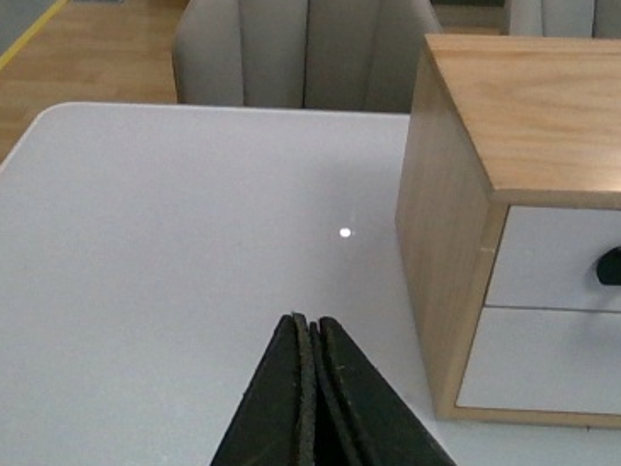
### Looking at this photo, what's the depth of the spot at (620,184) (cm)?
42.4

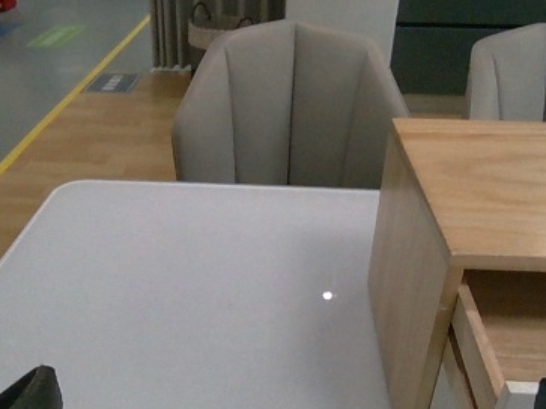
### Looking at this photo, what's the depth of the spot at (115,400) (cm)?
56.2

